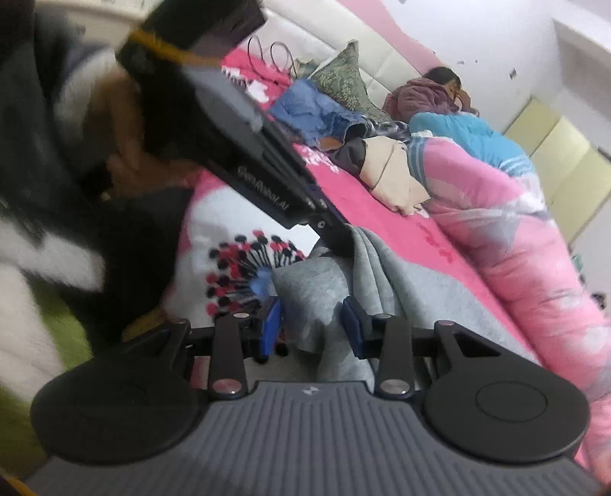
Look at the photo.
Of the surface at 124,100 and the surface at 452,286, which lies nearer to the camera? surface at 124,100
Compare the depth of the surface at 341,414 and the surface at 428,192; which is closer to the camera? surface at 341,414
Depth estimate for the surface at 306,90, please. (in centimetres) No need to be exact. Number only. 64
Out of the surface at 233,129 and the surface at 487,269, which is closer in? surface at 233,129
